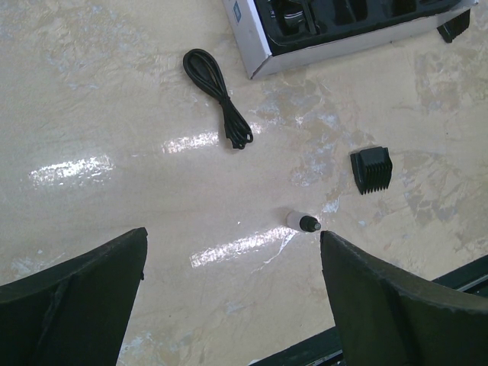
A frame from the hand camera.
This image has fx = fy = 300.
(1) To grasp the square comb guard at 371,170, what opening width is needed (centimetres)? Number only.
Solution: 5.1
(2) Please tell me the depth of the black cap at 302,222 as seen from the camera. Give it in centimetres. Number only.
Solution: 30.4
